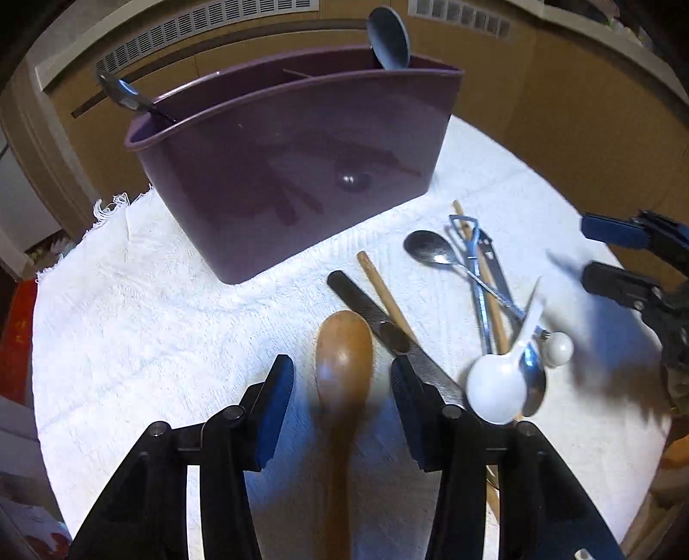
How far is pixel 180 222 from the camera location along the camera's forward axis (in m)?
0.106

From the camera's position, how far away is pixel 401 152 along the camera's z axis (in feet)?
0.468

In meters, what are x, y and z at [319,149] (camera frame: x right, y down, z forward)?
(-0.011, -0.067, 0.110)

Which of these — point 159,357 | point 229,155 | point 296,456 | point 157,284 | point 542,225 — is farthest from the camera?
point 542,225

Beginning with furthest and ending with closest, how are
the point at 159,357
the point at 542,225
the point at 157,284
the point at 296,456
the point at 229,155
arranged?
1. the point at 542,225
2. the point at 157,284
3. the point at 159,357
4. the point at 296,456
5. the point at 229,155

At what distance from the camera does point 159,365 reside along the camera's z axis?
0.126 metres

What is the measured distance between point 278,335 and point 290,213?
6.5 cm

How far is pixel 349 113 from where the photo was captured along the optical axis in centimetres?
10.1

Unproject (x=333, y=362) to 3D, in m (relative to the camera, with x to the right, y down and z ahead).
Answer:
(-0.004, 0.032, 0.119)

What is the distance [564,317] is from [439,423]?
153mm

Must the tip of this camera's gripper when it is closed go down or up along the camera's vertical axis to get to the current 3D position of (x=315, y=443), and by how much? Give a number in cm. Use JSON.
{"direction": "down", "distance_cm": 3.7}

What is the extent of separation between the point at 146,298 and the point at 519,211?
0.310 m

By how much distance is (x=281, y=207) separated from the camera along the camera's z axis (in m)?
0.127

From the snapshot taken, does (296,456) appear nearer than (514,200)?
Yes

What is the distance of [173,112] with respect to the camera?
10.3cm

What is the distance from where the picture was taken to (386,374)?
129 millimetres

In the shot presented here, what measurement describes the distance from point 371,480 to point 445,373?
0.217ft

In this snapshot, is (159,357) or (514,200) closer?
(159,357)

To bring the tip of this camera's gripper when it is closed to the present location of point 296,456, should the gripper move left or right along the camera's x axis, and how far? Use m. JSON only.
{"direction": "left", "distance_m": 0.022}

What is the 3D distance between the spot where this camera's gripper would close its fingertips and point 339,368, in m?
0.013

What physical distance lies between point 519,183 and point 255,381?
0.296 m

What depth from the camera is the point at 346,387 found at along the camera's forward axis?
11.6cm

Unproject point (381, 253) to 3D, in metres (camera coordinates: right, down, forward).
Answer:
(0.024, -0.025, 0.166)

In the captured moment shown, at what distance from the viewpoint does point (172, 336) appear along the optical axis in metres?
0.136

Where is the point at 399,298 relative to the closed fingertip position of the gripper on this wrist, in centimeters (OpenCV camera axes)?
(3.3, -3.2, 2.0)

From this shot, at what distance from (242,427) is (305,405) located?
0.194 feet
